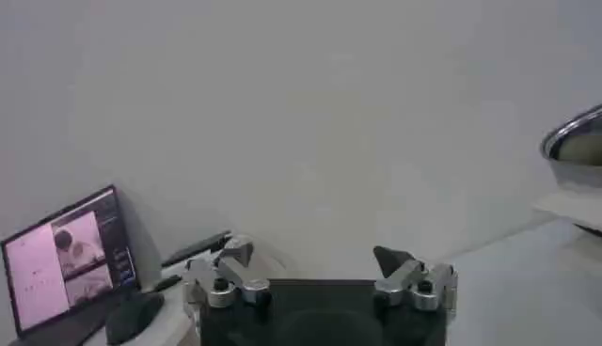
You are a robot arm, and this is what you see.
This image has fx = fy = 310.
the depth at point 115,100, in centimeters?
Around 70.4 centimetres.

Is point 414,221 more distant from the camera than 80 centimetres?
no

Give me the range from the camera to point 507,133. (Unit: centimeters)
Roughly 57.5 centimetres from the viewpoint.

What is the distance between the camera and point 573,264, in centimeters?
30.4 centimetres from the camera.

